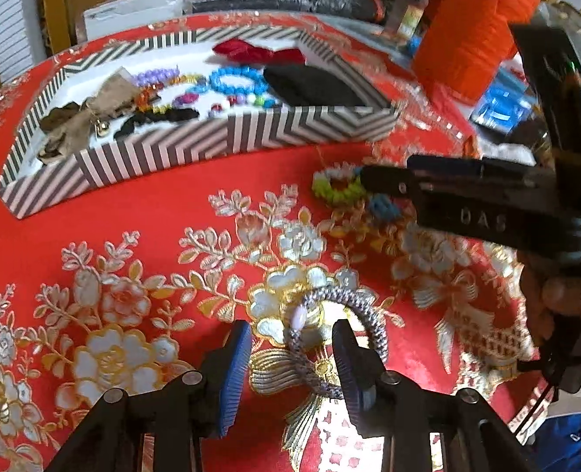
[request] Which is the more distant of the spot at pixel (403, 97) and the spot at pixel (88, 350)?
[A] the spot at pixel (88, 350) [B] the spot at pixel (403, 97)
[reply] B
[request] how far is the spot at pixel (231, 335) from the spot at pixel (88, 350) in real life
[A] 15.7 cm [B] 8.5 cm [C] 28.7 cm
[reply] B
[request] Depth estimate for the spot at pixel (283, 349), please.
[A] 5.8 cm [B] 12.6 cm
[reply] B
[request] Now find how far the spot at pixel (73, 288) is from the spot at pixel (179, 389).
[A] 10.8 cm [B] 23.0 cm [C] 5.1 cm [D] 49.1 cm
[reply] A
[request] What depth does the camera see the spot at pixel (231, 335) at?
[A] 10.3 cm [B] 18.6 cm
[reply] A
